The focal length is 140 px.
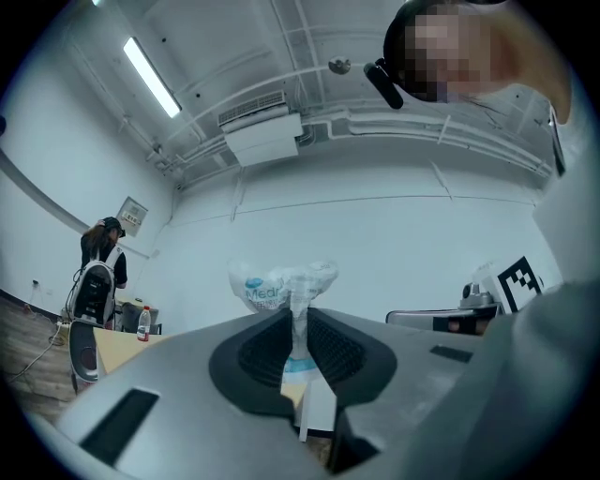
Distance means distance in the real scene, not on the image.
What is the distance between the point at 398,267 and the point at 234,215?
1891 mm

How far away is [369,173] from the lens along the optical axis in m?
1.530

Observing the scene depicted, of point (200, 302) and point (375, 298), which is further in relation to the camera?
point (200, 302)

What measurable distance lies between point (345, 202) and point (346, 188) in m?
0.196

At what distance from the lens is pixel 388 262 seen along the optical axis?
3.499 ft

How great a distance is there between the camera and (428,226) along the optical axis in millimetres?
1087

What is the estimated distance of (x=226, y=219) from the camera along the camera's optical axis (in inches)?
68.82

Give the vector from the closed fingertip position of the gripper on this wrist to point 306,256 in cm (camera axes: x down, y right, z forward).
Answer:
(9.5, 5.4, 116.3)

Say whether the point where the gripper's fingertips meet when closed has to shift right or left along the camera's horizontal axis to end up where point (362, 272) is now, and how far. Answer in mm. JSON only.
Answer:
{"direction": "right", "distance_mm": 508}

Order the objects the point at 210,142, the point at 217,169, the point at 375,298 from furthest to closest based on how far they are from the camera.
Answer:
the point at 217,169 → the point at 210,142 → the point at 375,298

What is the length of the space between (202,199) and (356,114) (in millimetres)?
2592

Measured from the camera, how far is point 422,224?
1.113 m

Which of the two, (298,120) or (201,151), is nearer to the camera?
(298,120)

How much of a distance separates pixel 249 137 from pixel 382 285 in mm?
2111

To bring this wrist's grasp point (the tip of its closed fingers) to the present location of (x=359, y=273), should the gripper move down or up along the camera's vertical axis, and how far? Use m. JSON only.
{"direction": "down", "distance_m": 0.219}

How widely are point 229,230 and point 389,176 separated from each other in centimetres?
206.0

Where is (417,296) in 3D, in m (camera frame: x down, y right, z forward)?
(0.448, 0.932, 0.882)

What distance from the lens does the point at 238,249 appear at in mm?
1486

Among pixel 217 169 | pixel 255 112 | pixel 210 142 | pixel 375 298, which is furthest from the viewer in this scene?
pixel 217 169

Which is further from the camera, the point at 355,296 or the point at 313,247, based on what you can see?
the point at 313,247

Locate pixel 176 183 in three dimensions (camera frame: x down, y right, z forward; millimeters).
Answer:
(-1192, -2565, 2307)

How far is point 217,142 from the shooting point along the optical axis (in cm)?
171.3

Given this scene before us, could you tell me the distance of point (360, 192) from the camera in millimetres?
1438

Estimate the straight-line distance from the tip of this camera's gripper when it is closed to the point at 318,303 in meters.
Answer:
1.074

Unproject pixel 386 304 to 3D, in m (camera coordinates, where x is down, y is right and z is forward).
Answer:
(0.493, 0.670, 0.933)

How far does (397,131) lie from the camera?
118.2 cm

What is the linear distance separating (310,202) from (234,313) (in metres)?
1.373
